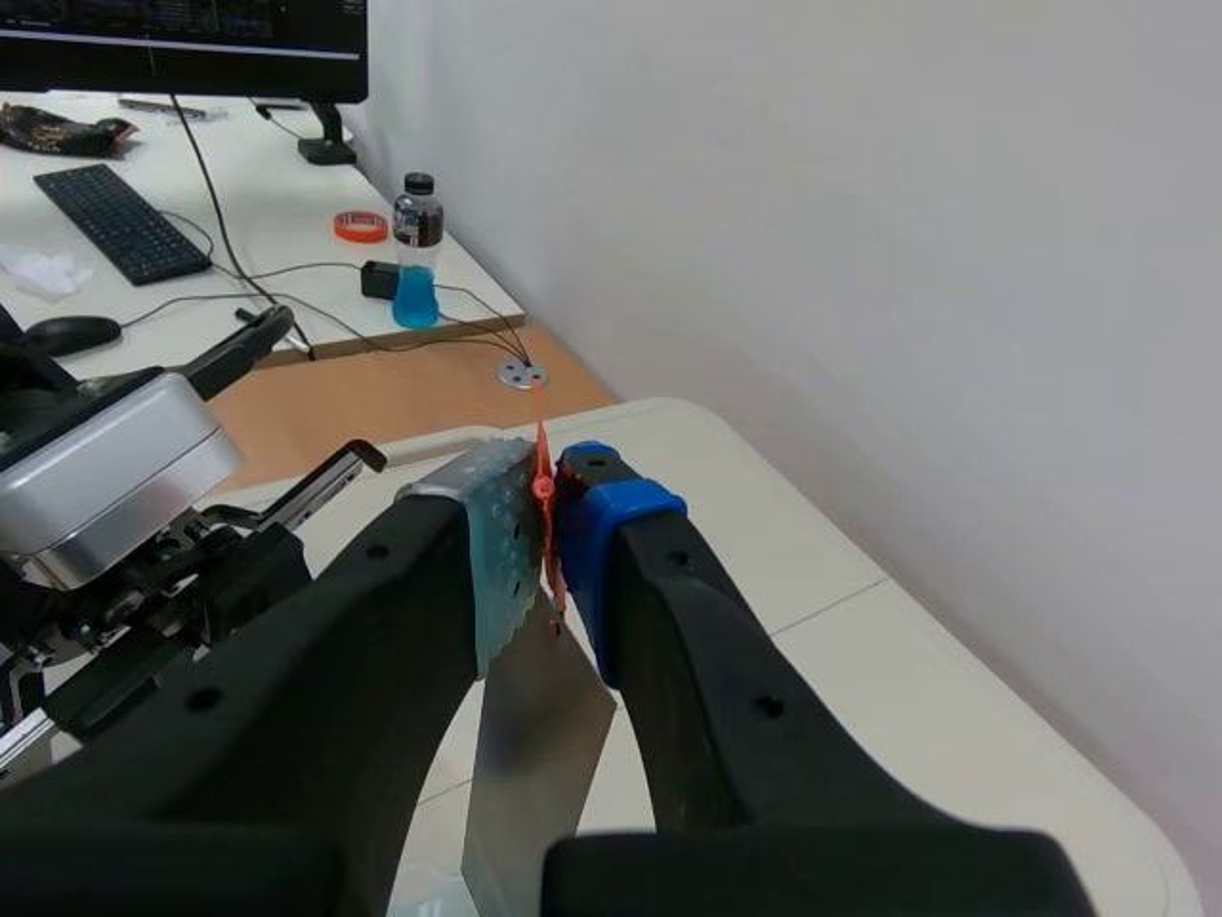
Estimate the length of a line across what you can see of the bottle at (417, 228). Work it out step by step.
True span: about 22.9 cm
Opposite edges: (416, 329), (419, 172)
Span in the image = sqrt((419 - 416)^2 + (329 - 172)^2) = 157 px
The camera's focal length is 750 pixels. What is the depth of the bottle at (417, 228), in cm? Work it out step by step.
Depth = focal length * true span / span in the image = 750 * 22.9 / 157 = 109.4 cm
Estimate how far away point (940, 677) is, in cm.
53.2
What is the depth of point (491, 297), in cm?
123.1
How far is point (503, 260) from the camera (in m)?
1.26
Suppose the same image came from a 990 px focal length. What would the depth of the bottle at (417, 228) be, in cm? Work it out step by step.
Depth = focal length * true span / span in the image = 990 * 22.9 / 157 = 144.4 cm
